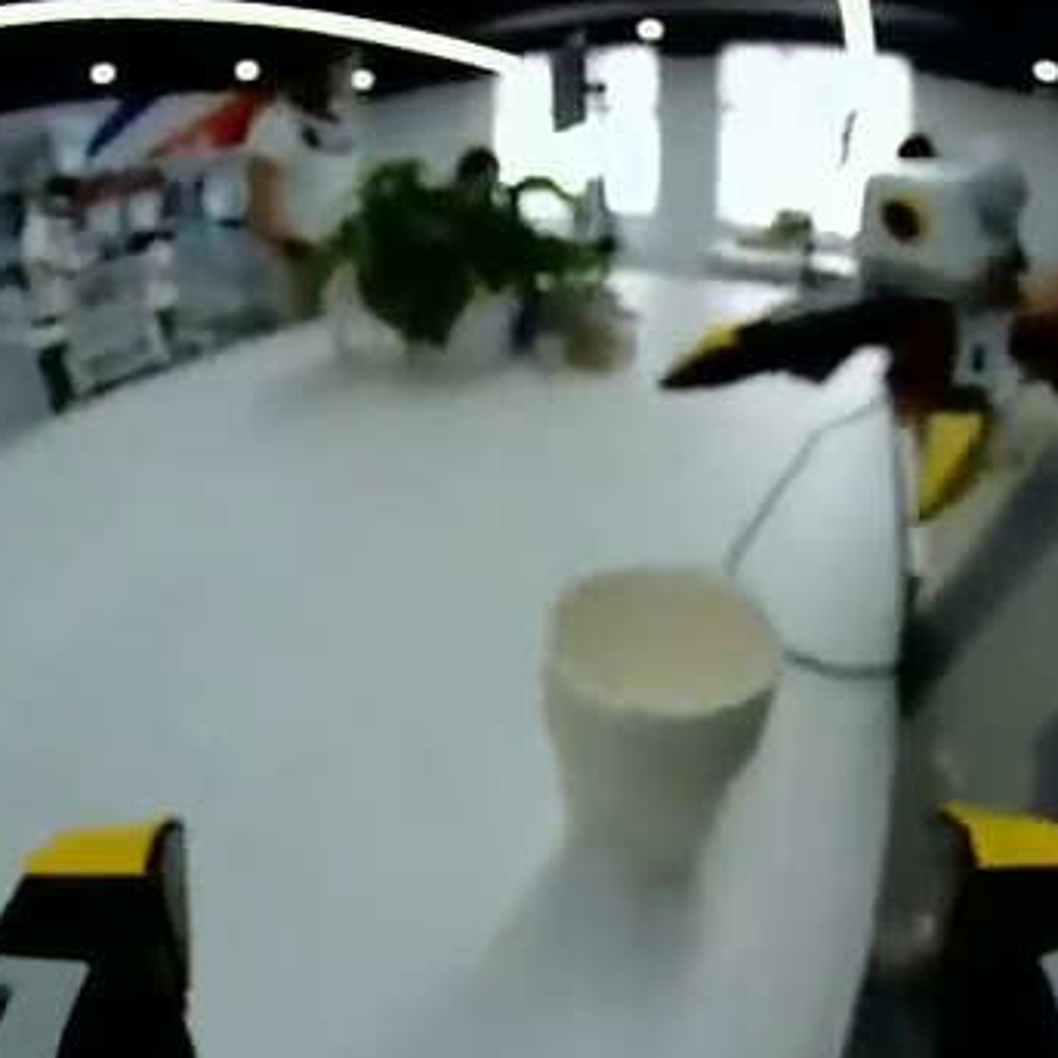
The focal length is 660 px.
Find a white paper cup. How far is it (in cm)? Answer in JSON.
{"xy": [664, 664], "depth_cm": 18.1}
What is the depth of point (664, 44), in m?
4.007
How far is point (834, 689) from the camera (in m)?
0.330
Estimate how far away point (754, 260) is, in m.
3.133
